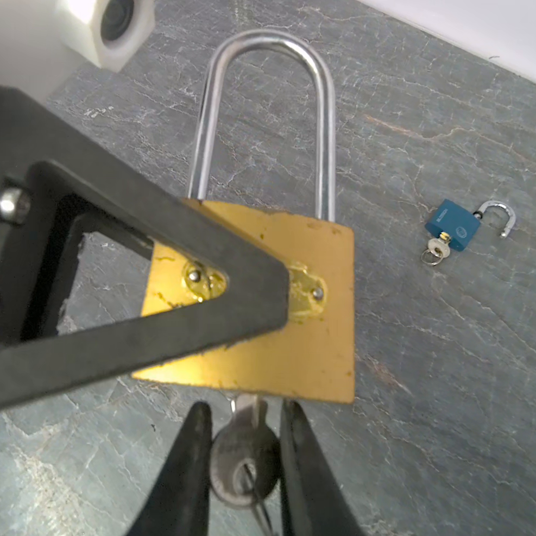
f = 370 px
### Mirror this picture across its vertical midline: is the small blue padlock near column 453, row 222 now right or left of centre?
Left

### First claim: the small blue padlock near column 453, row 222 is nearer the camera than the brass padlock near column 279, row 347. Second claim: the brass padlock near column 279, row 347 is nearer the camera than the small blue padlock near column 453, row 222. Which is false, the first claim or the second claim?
The first claim

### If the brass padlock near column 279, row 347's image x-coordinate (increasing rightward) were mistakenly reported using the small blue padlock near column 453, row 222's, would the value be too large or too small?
Too large

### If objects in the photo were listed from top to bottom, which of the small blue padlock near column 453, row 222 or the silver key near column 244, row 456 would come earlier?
The small blue padlock

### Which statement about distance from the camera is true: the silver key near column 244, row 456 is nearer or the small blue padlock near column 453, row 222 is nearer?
The silver key is nearer

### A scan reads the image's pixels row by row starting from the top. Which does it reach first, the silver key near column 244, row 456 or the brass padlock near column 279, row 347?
The brass padlock

